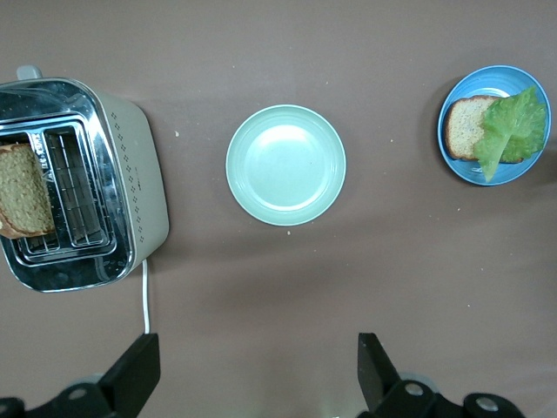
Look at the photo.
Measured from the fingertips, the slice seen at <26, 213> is thirty-six centimetres away.
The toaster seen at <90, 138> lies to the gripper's left.
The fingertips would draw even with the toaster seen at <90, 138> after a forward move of twenty-three centimetres.
